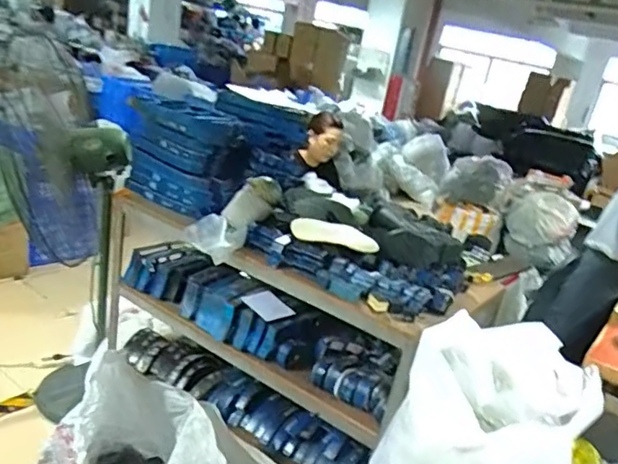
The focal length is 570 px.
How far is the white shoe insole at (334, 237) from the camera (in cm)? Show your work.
Edges: (289, 225), (377, 243)
True span: about 24.4 cm
Span in the image = sqrt((377 - 289)^2 + (243 - 225)^2) = 90 px
Depth = focal length * true span / span in the image = 570 * 24.4 / 90 = 154.5 cm
